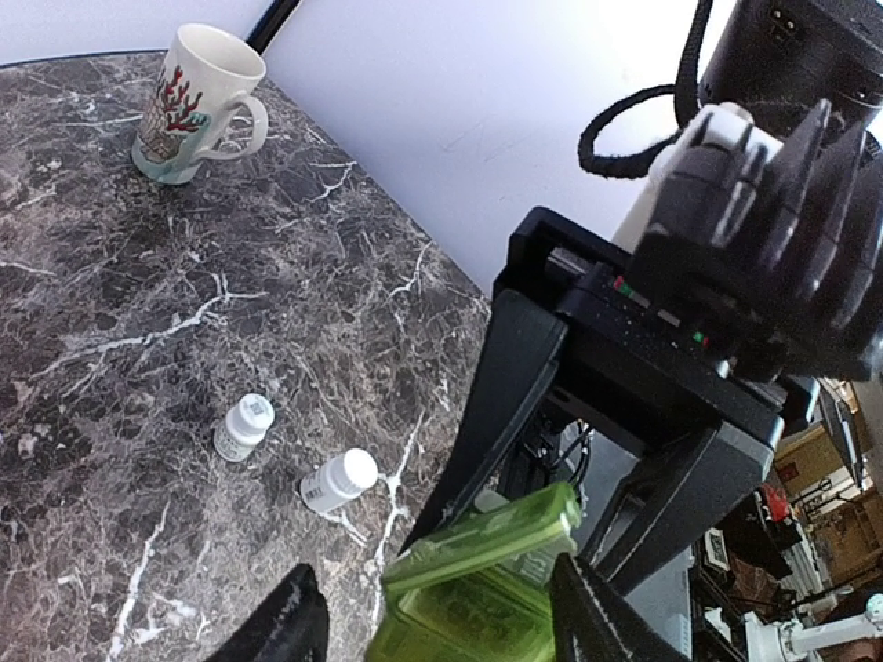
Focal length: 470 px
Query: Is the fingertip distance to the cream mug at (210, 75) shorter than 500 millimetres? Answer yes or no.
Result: Yes
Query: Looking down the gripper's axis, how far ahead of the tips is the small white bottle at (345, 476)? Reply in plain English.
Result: 173 millimetres along the approach axis.
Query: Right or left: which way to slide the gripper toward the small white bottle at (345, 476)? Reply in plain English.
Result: Should be left.
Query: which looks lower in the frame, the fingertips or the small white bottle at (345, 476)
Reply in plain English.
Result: The fingertips are lower in the frame.
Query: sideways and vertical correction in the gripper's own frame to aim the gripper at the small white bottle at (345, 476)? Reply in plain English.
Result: The gripper should go 59 millimetres left and 122 millimetres down.
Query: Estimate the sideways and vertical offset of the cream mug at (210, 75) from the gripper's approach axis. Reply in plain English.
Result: Aligning the claw with the cream mug at (210, 75) in the end effector's frame takes 182 millimetres left and 150 millimetres up.
